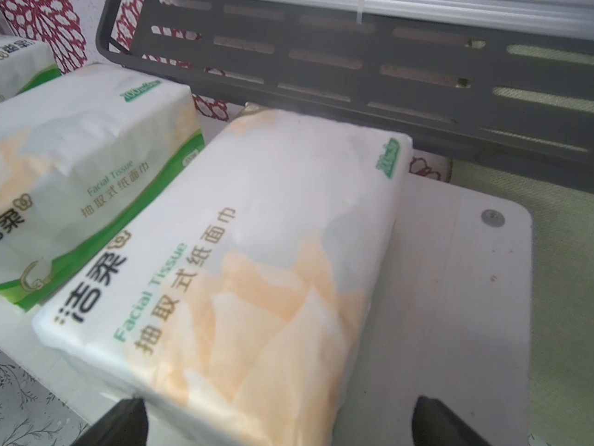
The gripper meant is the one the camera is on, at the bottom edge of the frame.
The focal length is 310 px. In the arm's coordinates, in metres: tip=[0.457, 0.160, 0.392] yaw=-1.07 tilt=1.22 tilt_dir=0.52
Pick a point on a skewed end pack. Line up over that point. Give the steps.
Skewed end pack: pixel (247, 282)
Going straight down, the gripper lands at: (280, 419)
Offset right in the image ≈ -0.008 m
Offset up in the image ≈ 0.024 m
Image right, in the arm's axes = (cos(yaw), sin(yaw)) = (cos(-1.07), sin(-1.07)) = (0.480, -0.877)
Image up, in the arm's axes = (-sin(yaw), cos(yaw)) = (0.877, 0.480)
Move = offset right · image right + offset up · image up = -0.008 · (0.480, -0.877) + 0.024 · (0.877, 0.480) = (0.017, 0.019) m
Target = tip + move = (0.457, 0.160) + (0.017, 0.019) = (0.474, 0.179) m
Length of the move = √(0.017² + 0.019²) = 0.025 m
Lined up before moving (within 0.02 m)? 0.025 ≥ 0.02, so no
